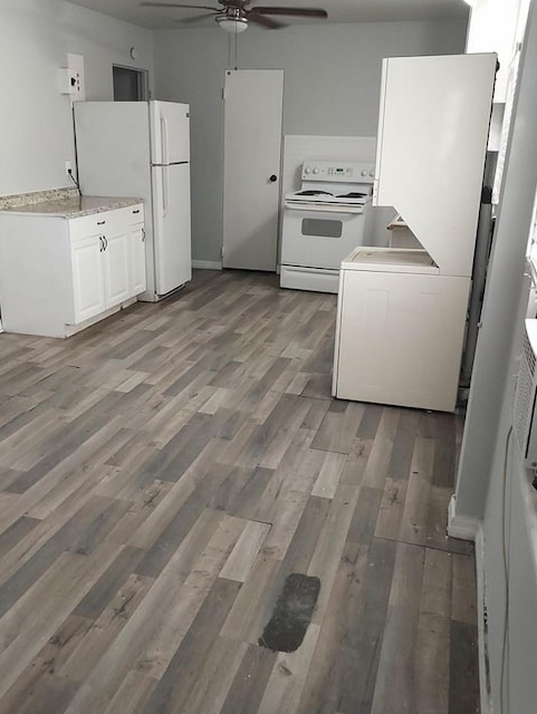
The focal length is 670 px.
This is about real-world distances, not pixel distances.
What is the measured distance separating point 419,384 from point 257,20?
298cm

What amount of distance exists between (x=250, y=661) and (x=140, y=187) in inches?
179

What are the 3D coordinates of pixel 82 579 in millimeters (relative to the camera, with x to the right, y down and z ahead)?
(-645, 771, 2274)

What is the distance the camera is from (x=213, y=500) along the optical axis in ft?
9.21

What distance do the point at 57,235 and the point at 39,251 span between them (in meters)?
0.19

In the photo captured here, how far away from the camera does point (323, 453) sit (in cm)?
327

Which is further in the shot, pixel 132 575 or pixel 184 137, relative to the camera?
pixel 184 137

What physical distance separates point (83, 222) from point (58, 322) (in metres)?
0.76

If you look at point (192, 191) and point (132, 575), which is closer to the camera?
point (132, 575)

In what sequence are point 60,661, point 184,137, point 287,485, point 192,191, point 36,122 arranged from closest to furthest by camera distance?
point 60,661, point 287,485, point 36,122, point 184,137, point 192,191

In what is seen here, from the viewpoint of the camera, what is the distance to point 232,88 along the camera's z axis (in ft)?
22.6

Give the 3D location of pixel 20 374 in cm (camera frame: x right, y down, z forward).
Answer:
(-157, 11, 415)

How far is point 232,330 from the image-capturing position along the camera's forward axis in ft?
16.9

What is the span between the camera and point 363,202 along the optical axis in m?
6.20

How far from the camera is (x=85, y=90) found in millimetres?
5772

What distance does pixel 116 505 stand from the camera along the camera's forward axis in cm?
273

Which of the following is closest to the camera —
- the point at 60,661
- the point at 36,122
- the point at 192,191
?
the point at 60,661

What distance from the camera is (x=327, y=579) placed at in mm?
2344

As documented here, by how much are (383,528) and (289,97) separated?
5.29m

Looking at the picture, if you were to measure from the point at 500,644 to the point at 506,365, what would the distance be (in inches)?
41.0

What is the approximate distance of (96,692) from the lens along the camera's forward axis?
5.97 ft

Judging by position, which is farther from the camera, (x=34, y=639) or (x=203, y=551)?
(x=203, y=551)

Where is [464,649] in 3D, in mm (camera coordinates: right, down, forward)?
(591, 884, 2044)
